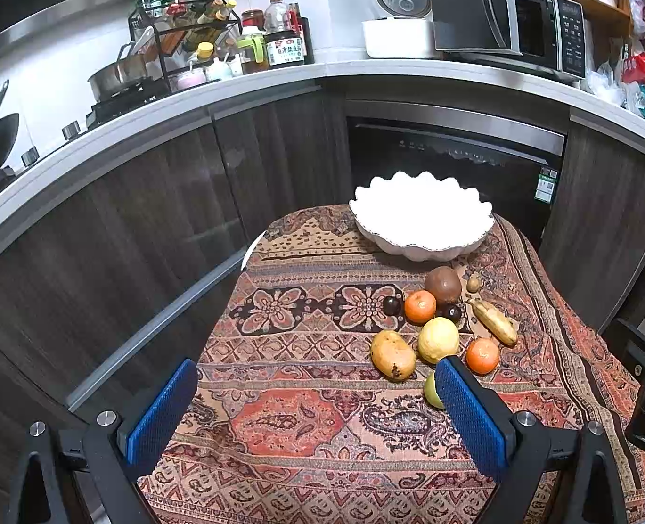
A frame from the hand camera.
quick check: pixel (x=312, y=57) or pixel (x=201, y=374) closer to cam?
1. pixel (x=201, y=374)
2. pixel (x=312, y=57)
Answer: 1
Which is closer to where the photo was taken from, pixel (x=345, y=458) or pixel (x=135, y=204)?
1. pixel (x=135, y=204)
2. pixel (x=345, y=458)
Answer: 2
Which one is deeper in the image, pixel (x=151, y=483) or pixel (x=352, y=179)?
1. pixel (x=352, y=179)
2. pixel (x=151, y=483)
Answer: 1
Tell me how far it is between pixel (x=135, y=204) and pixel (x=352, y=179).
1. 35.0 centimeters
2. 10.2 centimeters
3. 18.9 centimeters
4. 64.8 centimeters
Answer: 4
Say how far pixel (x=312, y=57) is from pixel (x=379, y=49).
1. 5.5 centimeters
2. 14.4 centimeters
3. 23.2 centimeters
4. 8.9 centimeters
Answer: 3
